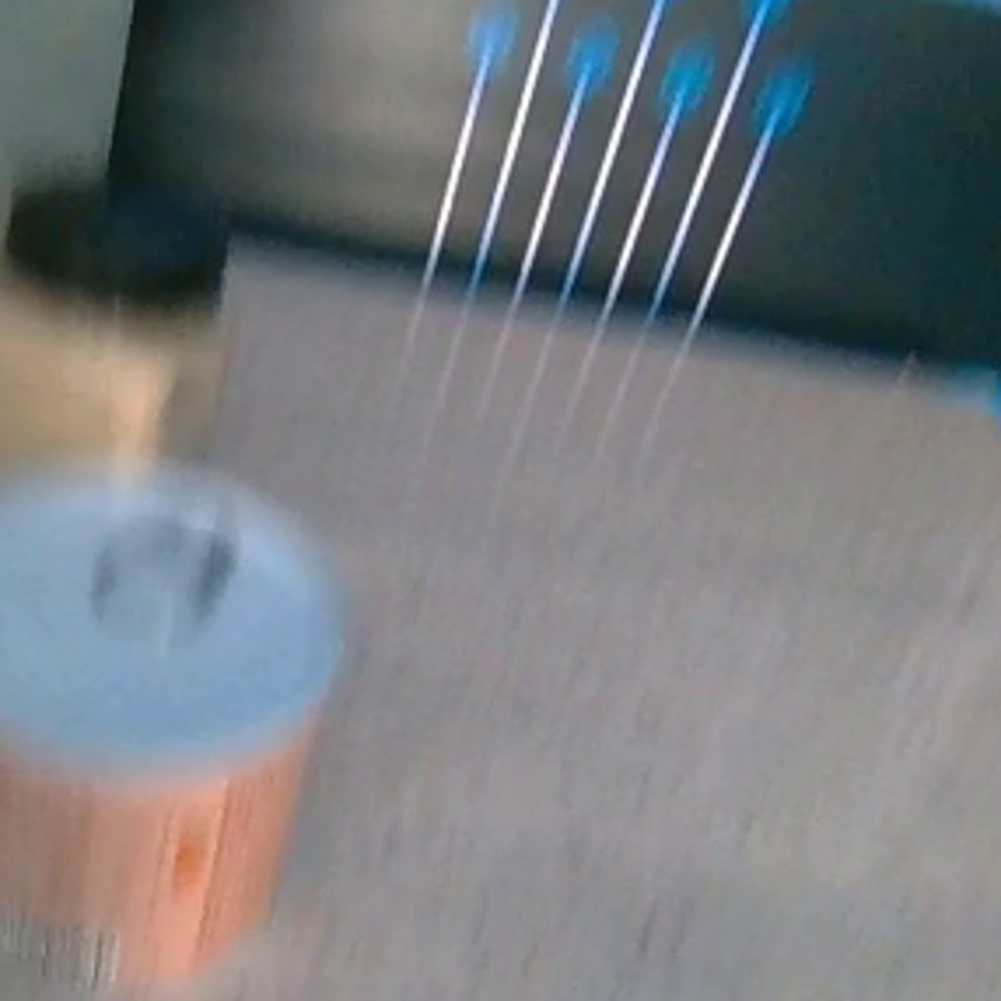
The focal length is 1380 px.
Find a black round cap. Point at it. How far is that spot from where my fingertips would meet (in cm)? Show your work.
Where the fingertips would meet: at (351, 995), depth: about 9.3 cm
Black round cap: at (103, 246), depth: about 24.9 cm
Forward = object depth - fingertip depth = 24.9 - 9.3 = 15.6 cm
Right of the fingertips: about -4.3 cm
Down from the fingertips: about -7.8 cm
Total distance = sqrt(forward^2 + right^2 + down^2) = sqrt(15.6^2 + (-4.3)^2 + (-7.8)^2) = 18.0 cm
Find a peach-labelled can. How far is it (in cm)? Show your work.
Pixel: (127, 645)
Edge pixels: (124, 477), (124, 988)
Apparent size = 988 - 477 = 511 px
Real size: about 9.2 cm
Depth = focal length * real size / apparent size = 1380 * 9.2 / 511 = 24.8 cm
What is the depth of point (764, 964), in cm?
27.8
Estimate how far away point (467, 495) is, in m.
0.401
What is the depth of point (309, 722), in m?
0.228
